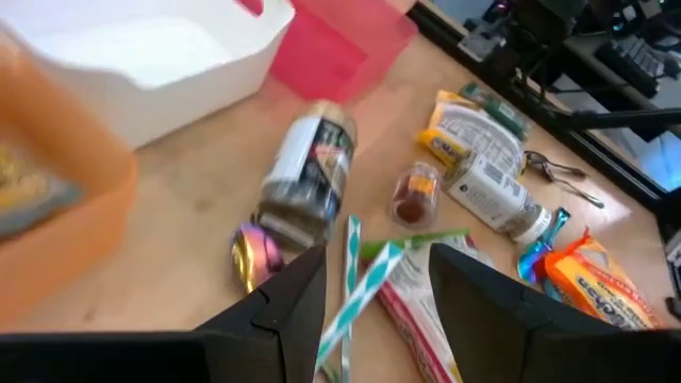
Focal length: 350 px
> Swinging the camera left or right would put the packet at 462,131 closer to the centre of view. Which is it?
Right.
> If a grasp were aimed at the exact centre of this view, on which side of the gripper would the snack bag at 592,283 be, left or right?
Right.
